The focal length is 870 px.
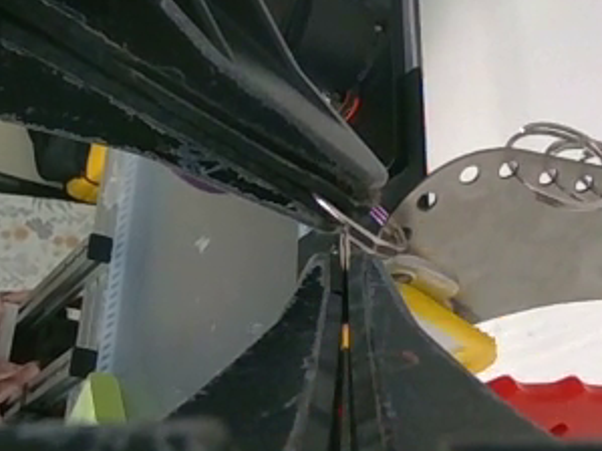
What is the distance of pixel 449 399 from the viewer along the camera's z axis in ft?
0.274

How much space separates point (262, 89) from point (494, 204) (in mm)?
51

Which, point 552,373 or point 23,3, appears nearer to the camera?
point 23,3

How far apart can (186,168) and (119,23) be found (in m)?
0.031

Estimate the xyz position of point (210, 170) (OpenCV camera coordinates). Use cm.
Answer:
(-1.6, -1.0, 16.0)

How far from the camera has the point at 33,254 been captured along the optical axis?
2.609 m

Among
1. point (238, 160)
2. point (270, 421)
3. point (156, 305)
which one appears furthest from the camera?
point (156, 305)

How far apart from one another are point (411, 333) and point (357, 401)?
0.058ft

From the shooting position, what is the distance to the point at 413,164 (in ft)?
1.639

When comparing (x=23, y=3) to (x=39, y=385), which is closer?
(x=23, y=3)

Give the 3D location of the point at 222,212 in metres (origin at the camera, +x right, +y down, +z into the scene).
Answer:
(-0.063, -0.012, 0.713)

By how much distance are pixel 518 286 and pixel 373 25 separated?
410 millimetres

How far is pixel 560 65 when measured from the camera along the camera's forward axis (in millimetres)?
413

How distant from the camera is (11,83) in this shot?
0.466 ft

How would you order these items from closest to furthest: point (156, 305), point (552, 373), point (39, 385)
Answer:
point (552, 373) → point (156, 305) → point (39, 385)

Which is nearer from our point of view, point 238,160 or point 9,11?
point 9,11

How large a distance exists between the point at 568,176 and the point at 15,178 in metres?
2.769

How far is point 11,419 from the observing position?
1.043m

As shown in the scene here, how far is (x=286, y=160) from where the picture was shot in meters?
0.160

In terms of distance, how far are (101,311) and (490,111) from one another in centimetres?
56.2

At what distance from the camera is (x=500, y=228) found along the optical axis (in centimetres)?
17.2

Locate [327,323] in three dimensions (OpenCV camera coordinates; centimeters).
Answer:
(0.3, 1.2, 10.7)

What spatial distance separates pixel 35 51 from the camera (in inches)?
5.48
